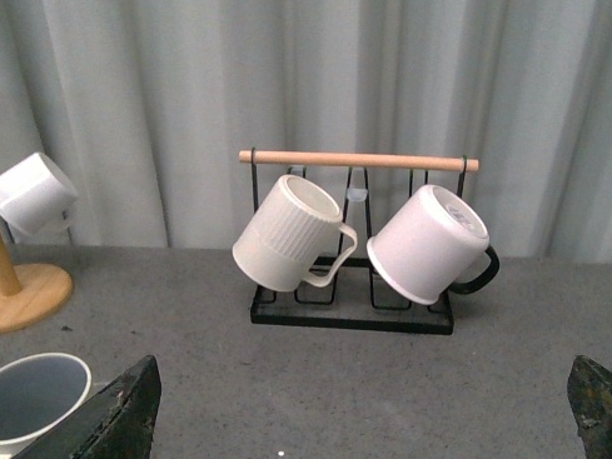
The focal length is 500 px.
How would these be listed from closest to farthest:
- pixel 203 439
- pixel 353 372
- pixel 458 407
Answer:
pixel 203 439 → pixel 458 407 → pixel 353 372

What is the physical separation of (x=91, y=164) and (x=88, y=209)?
0.072 meters

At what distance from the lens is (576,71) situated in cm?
56.9

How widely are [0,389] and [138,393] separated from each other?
33.4 cm

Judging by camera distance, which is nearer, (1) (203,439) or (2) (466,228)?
(1) (203,439)

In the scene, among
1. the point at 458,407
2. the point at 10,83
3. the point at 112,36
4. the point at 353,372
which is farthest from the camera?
the point at 10,83

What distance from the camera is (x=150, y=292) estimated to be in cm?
61.1

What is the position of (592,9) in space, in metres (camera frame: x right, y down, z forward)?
(0.308, -0.236, 0.540)

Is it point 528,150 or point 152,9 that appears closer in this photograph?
point 152,9

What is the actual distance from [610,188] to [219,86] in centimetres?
51.4

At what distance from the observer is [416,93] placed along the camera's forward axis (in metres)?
0.624

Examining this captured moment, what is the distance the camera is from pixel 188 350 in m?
0.515

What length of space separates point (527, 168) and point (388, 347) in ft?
1.019

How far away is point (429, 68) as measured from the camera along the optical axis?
1.972 feet

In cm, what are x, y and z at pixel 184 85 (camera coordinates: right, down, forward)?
(-14.4, -17.1, 60.5)

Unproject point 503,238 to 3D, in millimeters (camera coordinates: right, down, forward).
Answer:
(277, 13, 694)

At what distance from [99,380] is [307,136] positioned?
1.238ft

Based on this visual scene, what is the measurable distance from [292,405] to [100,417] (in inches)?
15.50

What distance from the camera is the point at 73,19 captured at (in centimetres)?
54.6

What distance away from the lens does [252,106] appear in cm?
60.6

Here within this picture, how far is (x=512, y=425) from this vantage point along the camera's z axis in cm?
42.2

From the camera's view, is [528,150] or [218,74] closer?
[218,74]

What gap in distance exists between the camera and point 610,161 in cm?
63.7
